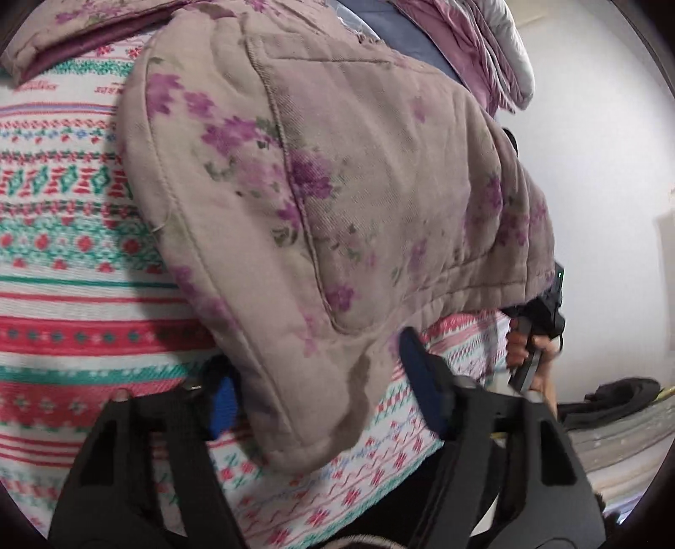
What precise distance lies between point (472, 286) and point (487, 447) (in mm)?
179

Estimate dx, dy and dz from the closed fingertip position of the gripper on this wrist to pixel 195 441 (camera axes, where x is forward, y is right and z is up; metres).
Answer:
(-0.083, -0.032, -0.007)

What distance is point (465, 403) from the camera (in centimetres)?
6.0

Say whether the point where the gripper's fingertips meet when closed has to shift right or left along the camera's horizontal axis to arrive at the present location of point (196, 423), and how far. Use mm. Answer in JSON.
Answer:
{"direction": "left", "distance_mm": 35}

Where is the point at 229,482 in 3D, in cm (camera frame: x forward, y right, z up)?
(8.2, -4.4, -9.6)

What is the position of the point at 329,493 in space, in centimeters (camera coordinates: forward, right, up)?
(11.8, 0.1, -14.0)

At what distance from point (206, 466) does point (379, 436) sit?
15.4 cm

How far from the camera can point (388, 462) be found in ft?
0.524

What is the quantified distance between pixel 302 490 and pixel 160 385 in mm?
100

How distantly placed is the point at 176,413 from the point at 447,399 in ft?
0.259

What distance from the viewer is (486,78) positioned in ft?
1.695

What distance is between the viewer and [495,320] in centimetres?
43.5

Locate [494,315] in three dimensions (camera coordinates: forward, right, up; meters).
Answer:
(0.430, 0.330, -0.089)

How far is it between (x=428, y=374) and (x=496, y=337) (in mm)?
470

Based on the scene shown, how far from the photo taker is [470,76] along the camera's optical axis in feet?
1.695

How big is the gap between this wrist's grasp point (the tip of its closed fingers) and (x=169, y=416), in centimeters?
8.9

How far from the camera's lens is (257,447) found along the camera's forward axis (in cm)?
9.8

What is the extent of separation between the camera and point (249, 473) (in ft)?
0.295

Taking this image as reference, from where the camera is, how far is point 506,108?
0.597 m

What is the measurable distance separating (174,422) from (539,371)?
1.548ft

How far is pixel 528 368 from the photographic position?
11.77 inches
